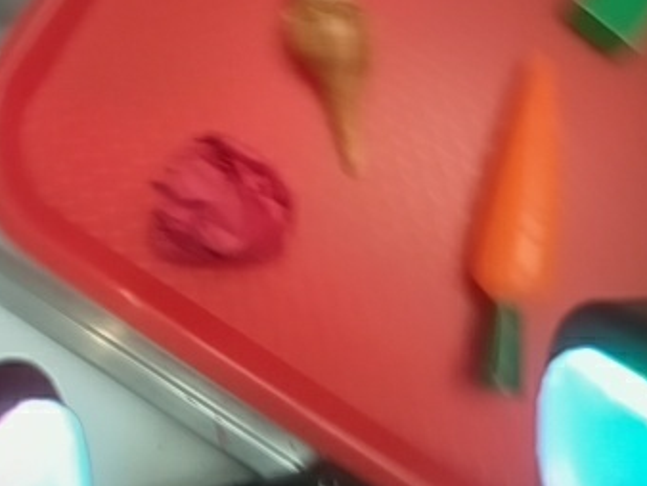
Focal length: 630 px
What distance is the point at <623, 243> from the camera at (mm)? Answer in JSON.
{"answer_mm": 253}
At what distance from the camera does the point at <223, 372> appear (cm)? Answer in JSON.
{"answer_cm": 23.4}
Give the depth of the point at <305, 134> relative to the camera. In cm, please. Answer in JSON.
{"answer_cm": 25.7}
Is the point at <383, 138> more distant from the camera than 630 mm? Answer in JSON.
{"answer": false}
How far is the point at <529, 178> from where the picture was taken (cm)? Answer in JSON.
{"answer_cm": 24.6}
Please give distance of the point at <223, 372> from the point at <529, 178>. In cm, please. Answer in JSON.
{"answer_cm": 13.8}
